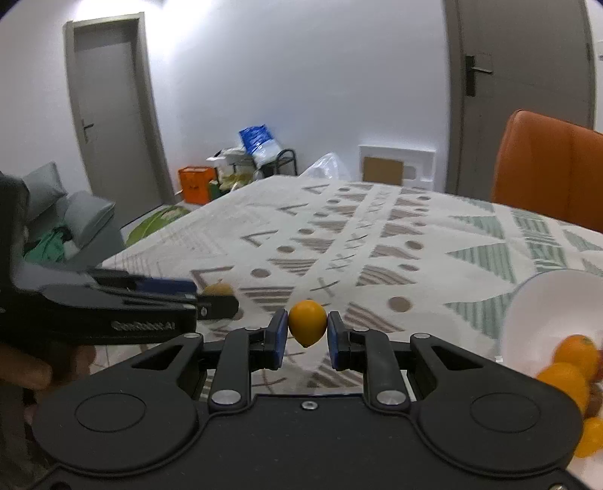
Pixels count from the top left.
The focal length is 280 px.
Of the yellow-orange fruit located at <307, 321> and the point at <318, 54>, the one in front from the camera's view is the yellow-orange fruit located at <307, 321>.
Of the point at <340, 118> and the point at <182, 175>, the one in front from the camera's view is the point at <340, 118>.
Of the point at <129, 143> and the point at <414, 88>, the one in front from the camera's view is the point at <414, 88>.
